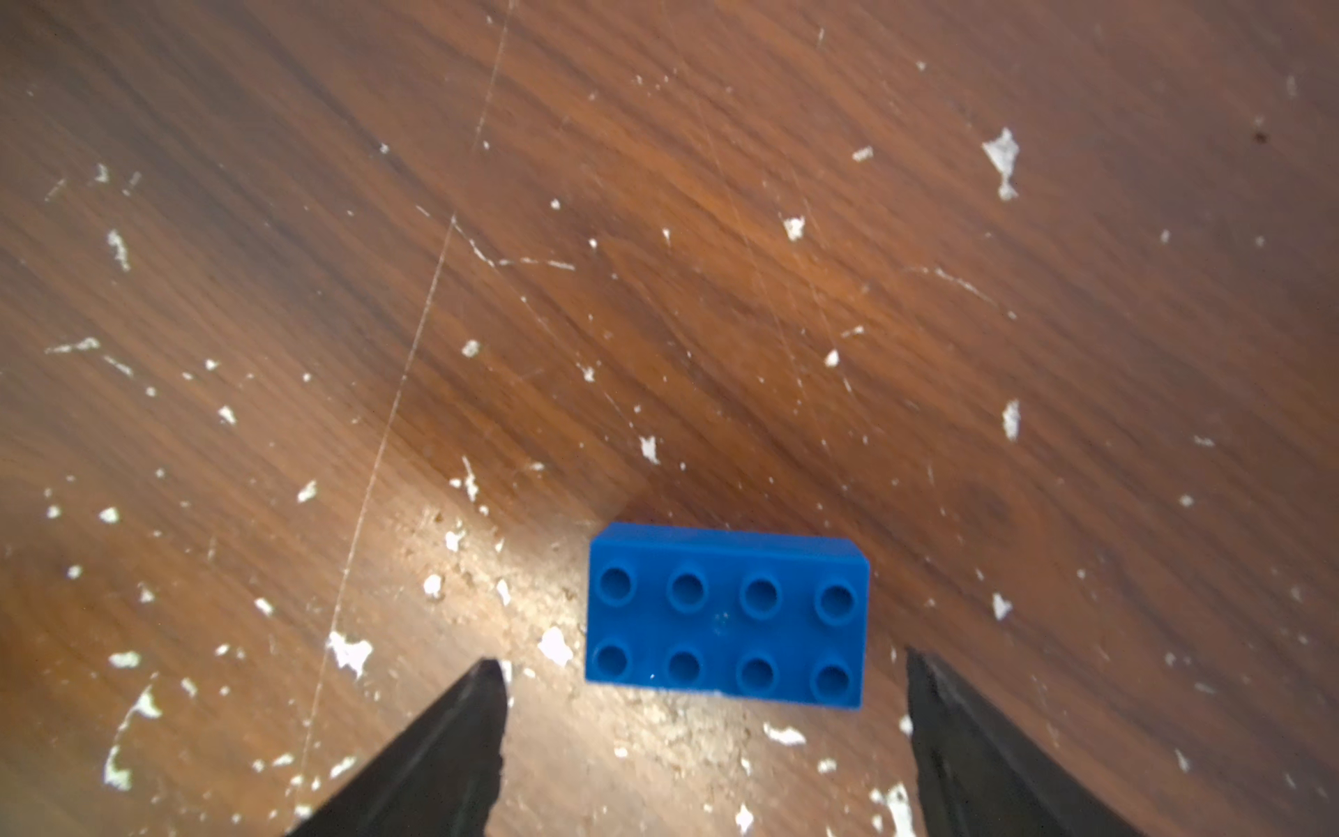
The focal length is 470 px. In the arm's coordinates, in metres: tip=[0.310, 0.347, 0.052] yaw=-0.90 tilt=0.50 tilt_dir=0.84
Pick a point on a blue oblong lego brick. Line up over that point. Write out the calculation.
Blue oblong lego brick: at (724, 614)
Going straight down, the gripper lands at: (698, 673)
Gap right in the picture ≈ 0.006 m
Gap up in the picture ≈ 0.012 m
Picture right, in the arm's axes = (cos(yaw), sin(yaw)) = (cos(-0.90), sin(-0.90)) = (0.622, -0.783)
Picture up, in the arm's axes = (-sin(yaw), cos(yaw)) = (0.783, 0.622)
Move = gap right × picture right + gap up × picture up = 0.006 × (0.622, -0.783) + 0.012 × (0.783, 0.622) = (0.013, 0.003) m
Target = tip + move = (0.310, 0.347) + (0.013, 0.003) = (0.323, 0.350) m
Length of the move = √(0.013² + 0.003²) = 0.013 m
Already lined up (within 0.02 m)? 0.013 < 0.02, so yes
